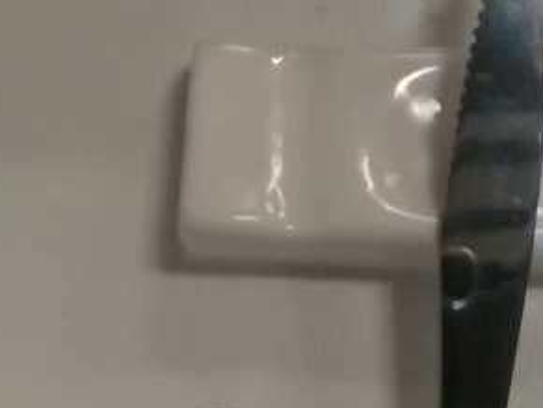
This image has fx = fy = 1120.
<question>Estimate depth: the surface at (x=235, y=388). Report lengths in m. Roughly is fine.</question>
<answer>Roughly 0.21 m.</answer>
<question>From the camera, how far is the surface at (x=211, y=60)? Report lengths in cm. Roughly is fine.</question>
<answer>The camera is 21 cm from the surface at (x=211, y=60).</answer>
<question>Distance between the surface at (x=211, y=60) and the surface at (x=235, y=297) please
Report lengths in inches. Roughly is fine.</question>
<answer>Estimated: 2 in.</answer>
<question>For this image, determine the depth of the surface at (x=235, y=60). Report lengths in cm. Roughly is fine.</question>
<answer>21 cm from the camera.</answer>
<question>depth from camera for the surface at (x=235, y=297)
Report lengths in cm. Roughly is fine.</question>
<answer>About 21 cm from the camera.</answer>
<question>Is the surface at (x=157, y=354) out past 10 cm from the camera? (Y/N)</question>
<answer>Y.</answer>
